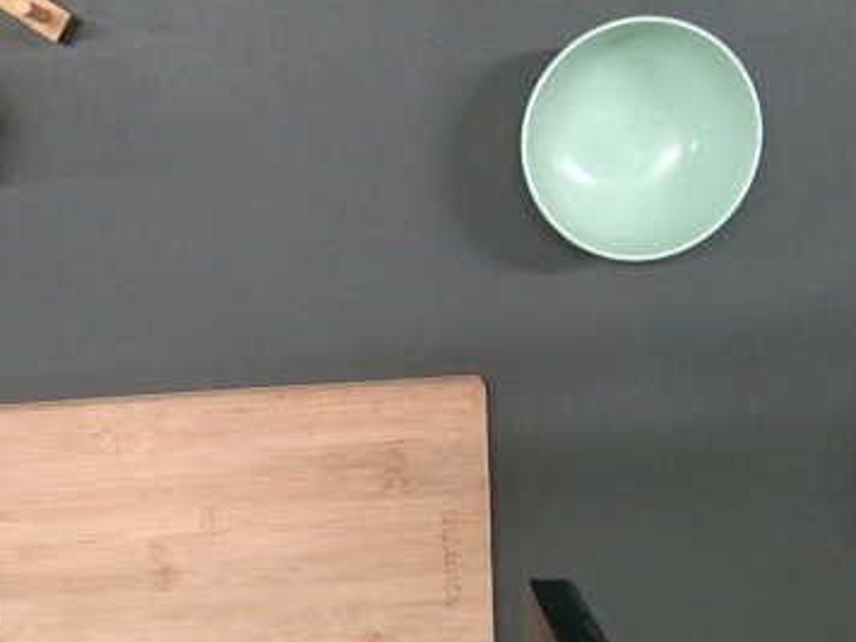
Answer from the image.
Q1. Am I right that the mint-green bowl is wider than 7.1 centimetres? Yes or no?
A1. yes

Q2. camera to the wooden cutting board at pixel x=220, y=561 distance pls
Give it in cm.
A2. 60.5

